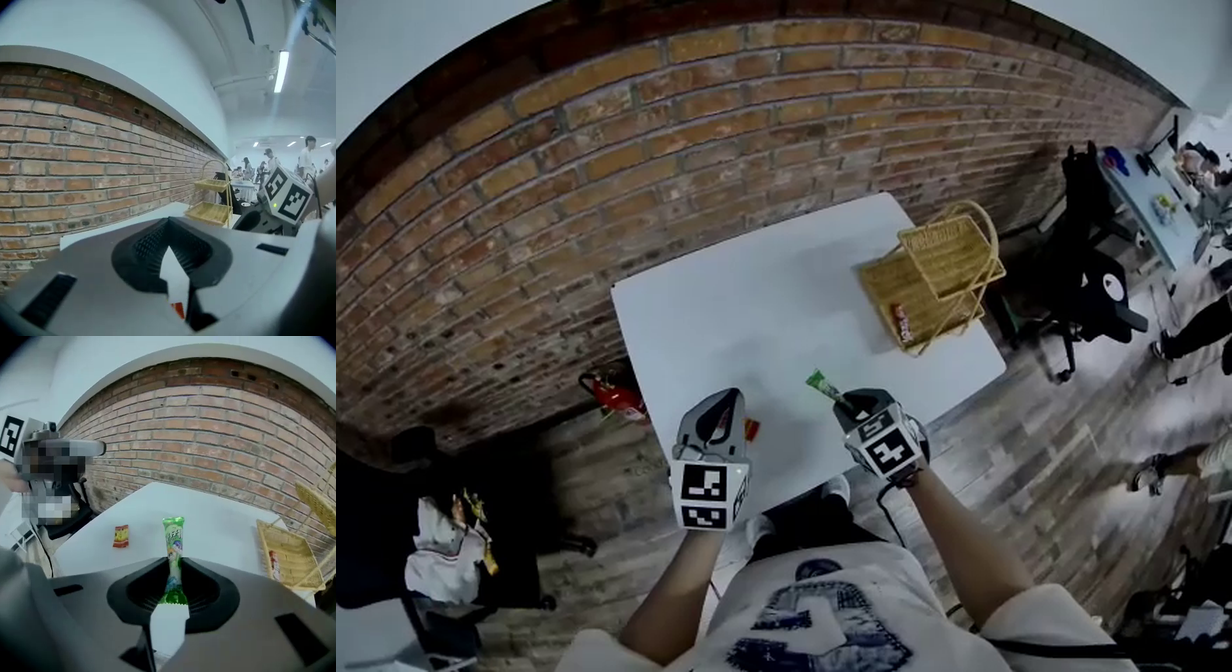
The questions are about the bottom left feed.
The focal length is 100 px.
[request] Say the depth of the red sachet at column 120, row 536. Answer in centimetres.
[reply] about 26.2 cm
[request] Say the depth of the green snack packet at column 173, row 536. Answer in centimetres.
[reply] about 10.5 cm
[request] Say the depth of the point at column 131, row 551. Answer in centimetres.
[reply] about 23.1 cm
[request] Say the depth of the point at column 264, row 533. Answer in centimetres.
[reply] about 23.8 cm
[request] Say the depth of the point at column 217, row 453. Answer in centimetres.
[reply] about 41.6 cm
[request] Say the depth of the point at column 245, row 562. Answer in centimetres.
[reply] about 19.4 cm
